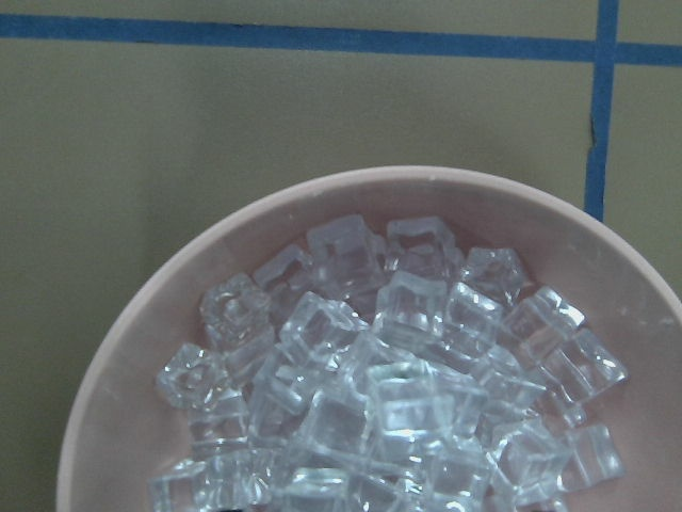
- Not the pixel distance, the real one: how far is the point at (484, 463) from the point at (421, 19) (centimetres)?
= 19.1
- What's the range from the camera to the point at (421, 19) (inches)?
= 8.9
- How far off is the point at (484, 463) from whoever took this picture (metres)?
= 0.186
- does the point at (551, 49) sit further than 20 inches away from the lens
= No.
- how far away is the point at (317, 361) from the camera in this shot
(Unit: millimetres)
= 184
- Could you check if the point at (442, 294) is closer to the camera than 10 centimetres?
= No.
